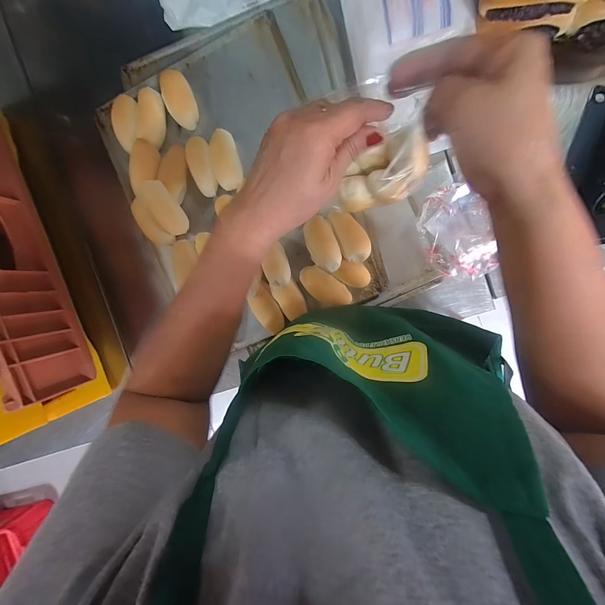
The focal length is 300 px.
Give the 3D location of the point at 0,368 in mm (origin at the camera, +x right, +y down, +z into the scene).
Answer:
(-362, 79, 354)

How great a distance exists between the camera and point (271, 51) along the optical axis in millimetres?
436

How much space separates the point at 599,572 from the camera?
0.12 meters

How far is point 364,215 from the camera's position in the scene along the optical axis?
0.45 m

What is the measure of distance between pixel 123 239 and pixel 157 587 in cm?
68.6

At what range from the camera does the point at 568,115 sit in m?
0.40

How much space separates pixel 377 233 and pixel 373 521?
14.76 inches

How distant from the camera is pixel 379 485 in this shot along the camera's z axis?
0.16m

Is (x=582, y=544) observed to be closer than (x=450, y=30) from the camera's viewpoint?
Yes

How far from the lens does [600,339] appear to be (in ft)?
0.64

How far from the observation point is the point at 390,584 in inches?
4.92

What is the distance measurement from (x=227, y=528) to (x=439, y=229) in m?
0.43

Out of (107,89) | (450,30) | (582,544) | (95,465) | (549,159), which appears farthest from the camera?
(107,89)

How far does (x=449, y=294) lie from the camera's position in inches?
17.66

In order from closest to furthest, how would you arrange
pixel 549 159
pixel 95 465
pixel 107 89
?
pixel 549 159
pixel 95 465
pixel 107 89

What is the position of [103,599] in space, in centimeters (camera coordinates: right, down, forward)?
(-8.9, 13.2, 13.2)

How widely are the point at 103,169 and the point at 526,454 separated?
0.79 metres

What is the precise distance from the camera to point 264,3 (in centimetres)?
42.8

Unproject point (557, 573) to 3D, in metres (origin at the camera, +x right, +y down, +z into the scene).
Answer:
(0.099, 0.106, 0.115)

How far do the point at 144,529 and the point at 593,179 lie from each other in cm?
58.0

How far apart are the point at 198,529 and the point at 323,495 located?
68 mm

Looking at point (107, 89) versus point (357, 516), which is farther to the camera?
point (107, 89)

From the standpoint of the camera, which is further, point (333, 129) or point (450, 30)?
point (450, 30)
